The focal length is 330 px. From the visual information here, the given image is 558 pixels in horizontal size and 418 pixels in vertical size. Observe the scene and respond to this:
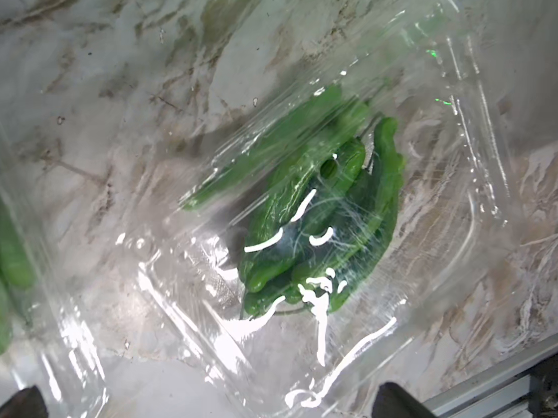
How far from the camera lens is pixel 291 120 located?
0.660 feet

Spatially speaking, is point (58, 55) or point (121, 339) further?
point (121, 339)

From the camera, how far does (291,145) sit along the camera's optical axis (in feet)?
0.668

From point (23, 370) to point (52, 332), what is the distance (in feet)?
0.086

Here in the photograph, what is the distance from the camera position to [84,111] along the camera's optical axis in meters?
0.150

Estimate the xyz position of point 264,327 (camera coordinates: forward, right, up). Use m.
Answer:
(0.227, -0.012, -0.075)

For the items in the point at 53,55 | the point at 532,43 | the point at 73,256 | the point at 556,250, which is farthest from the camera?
the point at 556,250

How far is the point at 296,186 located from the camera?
0.198 metres

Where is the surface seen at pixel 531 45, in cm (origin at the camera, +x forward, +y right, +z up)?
(26.7, 16.5, 10.4)

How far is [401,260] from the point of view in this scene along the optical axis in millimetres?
266

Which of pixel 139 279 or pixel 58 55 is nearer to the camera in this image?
pixel 58 55

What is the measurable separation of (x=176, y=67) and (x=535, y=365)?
41.0 cm

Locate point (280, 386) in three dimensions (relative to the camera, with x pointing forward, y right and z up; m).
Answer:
(0.246, -0.001, -0.120)

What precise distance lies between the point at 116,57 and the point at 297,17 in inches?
3.91

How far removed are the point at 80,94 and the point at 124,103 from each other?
2.1 centimetres

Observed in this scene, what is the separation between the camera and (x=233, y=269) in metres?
0.207

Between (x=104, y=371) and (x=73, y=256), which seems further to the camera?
(x=104, y=371)

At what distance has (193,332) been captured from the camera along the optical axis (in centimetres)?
20.5

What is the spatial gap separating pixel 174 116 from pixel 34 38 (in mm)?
72

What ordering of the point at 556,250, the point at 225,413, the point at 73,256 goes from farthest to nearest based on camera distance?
the point at 556,250 > the point at 225,413 > the point at 73,256

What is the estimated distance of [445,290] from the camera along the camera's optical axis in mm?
293

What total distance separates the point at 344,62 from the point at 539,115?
0.554 ft

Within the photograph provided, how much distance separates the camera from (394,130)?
21.5 centimetres
